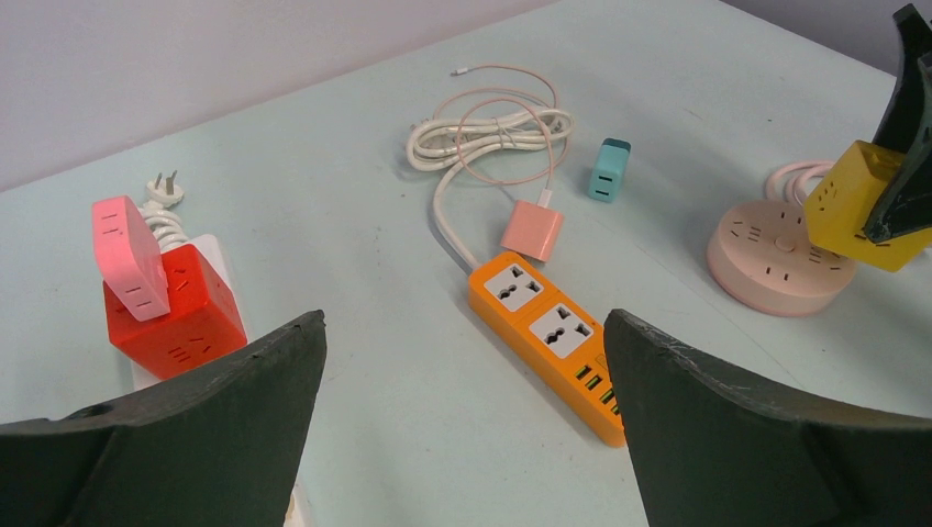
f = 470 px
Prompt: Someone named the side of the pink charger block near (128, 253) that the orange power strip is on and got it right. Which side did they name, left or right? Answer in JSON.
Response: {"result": "right"}

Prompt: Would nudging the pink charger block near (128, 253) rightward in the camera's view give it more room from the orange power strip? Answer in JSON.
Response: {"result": "no"}

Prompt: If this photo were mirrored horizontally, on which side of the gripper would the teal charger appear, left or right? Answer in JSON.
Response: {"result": "left"}

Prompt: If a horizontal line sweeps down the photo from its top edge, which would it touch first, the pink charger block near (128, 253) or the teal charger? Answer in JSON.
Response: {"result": "the teal charger"}

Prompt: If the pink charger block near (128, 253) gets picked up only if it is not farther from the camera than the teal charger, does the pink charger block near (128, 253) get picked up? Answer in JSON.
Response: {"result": "yes"}

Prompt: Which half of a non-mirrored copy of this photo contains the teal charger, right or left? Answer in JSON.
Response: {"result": "right"}

